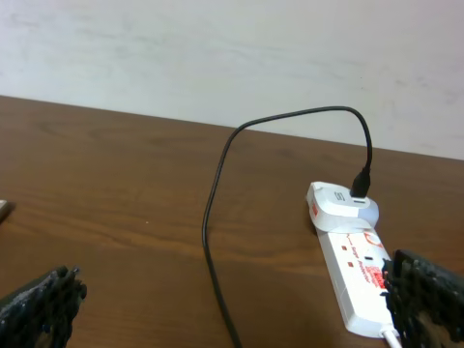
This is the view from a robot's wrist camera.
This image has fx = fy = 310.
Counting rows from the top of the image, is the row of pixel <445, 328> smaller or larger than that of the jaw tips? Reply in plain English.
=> The row number is larger for pixel <445, 328>.
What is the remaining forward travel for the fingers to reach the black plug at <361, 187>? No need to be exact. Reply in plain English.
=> 0.24 meters along the approach axis.
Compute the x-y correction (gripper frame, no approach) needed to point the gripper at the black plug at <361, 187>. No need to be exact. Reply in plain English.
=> The gripper should go 0.15 meters to the right and 0.09 meters down.
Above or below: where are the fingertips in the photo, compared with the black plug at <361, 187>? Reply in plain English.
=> In the photo, the fingertips are below the black plug at <361, 187>.
